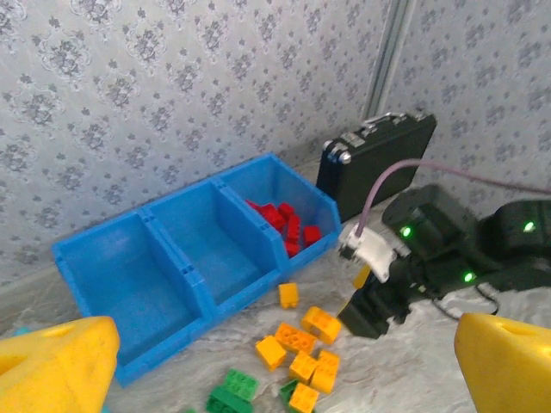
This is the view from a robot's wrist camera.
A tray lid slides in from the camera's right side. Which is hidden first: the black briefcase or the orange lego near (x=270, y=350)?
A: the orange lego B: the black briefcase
B
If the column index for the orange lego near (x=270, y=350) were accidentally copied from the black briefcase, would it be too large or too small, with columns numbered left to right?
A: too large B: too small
A
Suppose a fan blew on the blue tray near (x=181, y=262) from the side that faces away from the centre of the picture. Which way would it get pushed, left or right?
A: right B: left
A
